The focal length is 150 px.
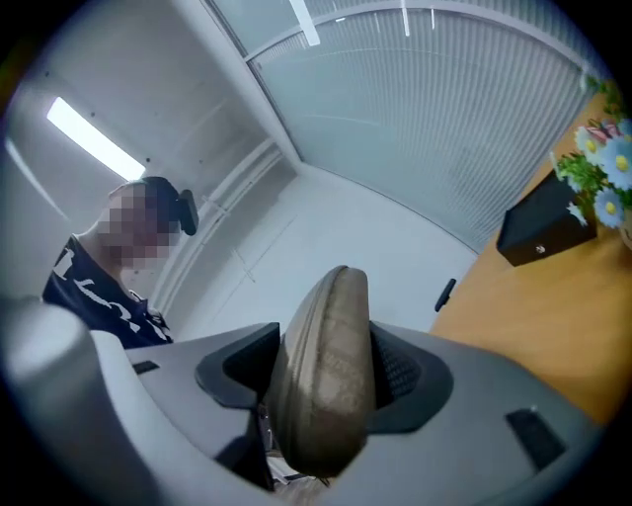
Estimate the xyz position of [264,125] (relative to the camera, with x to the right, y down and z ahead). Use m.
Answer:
(-0.585, -1.350, 1.268)

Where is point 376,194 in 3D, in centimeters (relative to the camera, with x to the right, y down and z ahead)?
(46.9, -46.0, 112.2)

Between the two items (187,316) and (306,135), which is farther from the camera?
(187,316)

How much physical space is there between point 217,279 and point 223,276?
0.130 meters

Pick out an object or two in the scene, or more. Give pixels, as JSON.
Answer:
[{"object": "case", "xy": [326, 346]}]

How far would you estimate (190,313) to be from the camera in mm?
1795

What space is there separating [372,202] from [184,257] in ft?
7.256

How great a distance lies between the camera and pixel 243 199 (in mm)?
2157

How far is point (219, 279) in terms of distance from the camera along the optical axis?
1.767m

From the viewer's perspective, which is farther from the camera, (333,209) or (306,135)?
(333,209)

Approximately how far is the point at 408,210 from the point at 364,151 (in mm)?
532

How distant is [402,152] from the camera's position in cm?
66.4

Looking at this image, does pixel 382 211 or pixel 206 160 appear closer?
pixel 382 211

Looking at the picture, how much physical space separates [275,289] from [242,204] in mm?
1505

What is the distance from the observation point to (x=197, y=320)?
1.688 meters

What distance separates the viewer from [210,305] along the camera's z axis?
1.681m

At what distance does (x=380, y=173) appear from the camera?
0.930m

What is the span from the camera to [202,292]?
71.62 inches
